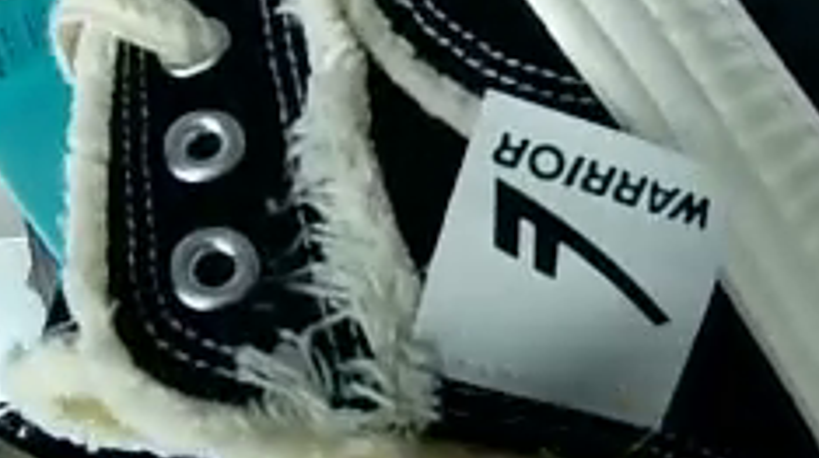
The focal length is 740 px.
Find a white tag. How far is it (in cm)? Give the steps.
Pixel: (575, 260)
Opposite edges: (442, 225), (706, 307)
Apparent span = √((706 − 442)² + (307 − 225)²) = 276 px
Real span ≈ 3.6 cm
Distance from the camera = focal length × real span / apparent span = 740 × 3.6 / 276 = 9.7 cm
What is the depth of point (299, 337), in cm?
8.5
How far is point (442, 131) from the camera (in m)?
0.100
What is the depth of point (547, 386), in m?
0.091
